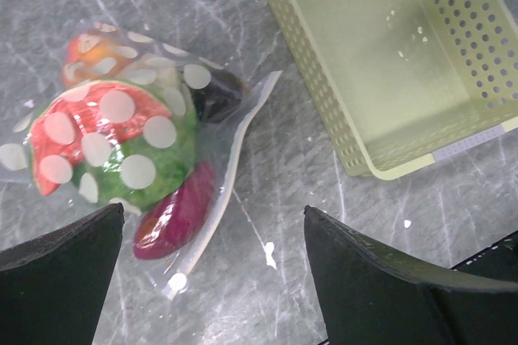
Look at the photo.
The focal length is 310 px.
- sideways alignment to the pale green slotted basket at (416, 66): right: 25.5 centimetres
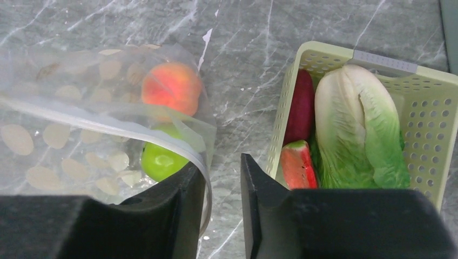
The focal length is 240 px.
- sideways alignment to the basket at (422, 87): right: 25.5 centimetres
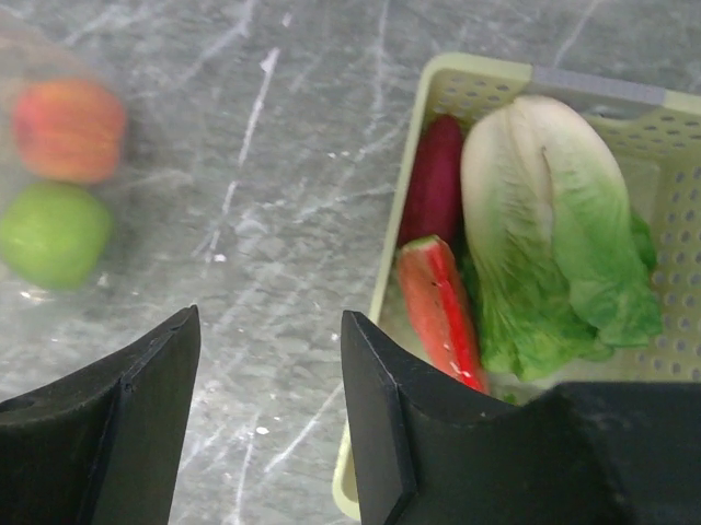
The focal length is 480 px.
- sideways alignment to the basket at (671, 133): right: 25.7 centimetres
